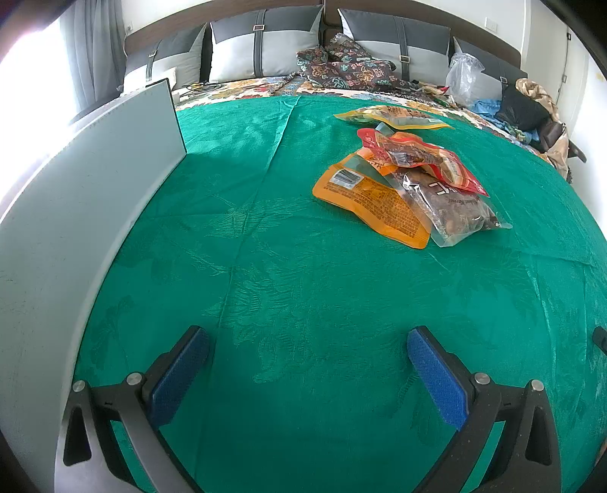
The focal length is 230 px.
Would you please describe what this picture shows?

The picture shows a gripper with two blue-padded jaws above a green sheet, with several plastic packets in a pile and grey and white cushions along a headboard behind them.

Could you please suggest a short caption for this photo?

A robot gripper faces a few colourful packets on a covered bed.

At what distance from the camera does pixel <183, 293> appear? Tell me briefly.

12.8 centimetres from the camera.

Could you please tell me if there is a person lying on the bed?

No, nobody is lying on the bed.

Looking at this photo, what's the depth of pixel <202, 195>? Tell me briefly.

Close to 18.3 centimetres.

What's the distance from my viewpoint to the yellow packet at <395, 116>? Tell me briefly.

About 22.8 centimetres.

